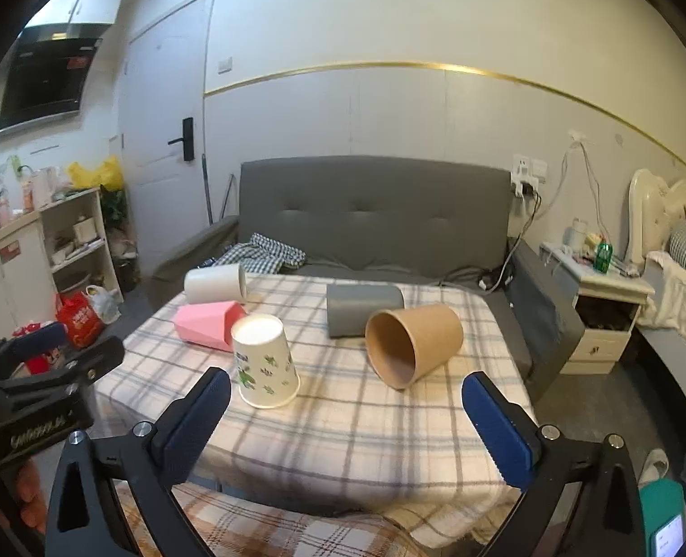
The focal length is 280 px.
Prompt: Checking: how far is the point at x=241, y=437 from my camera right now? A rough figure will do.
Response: 0.22 m

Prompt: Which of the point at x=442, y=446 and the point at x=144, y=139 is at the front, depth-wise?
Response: The point at x=442, y=446

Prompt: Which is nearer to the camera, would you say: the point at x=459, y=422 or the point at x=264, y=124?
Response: The point at x=459, y=422

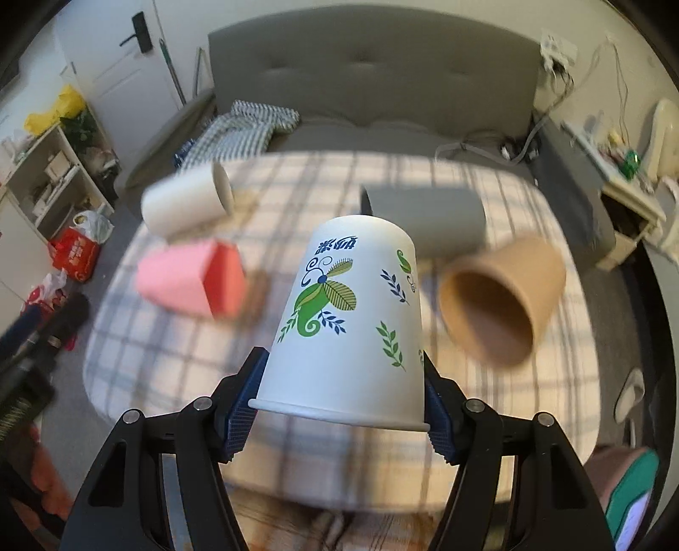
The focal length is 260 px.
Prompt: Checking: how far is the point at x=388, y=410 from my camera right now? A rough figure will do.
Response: 0.07 m

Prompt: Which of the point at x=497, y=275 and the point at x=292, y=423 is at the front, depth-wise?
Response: The point at x=497, y=275

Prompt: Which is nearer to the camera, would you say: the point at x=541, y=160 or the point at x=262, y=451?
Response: The point at x=262, y=451

